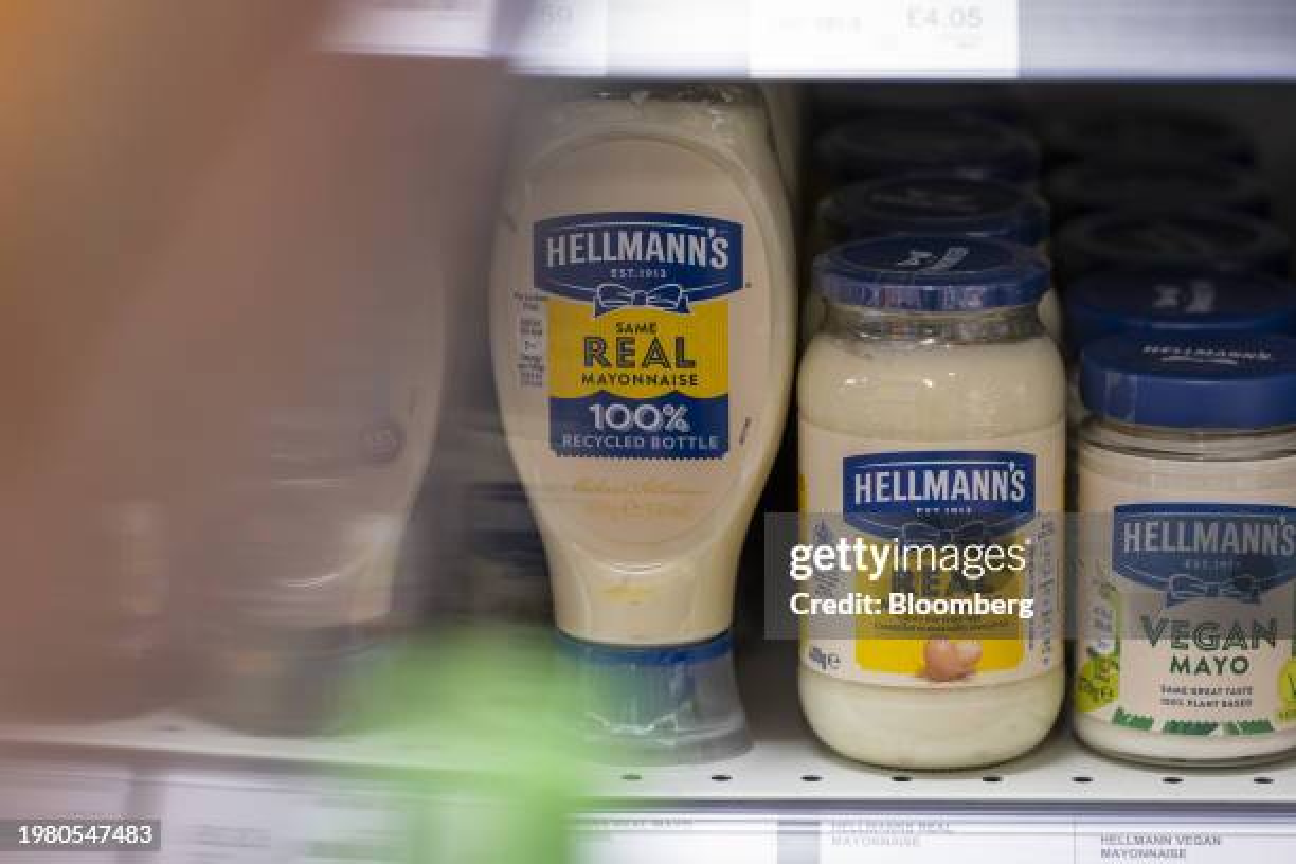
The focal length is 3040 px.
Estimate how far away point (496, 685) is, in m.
0.732
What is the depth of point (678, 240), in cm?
83.3
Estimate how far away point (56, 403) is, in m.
0.629
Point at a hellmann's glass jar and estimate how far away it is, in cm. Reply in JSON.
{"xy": [934, 481], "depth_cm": 81.8}
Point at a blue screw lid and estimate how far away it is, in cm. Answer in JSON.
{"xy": [932, 274], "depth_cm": 82.5}
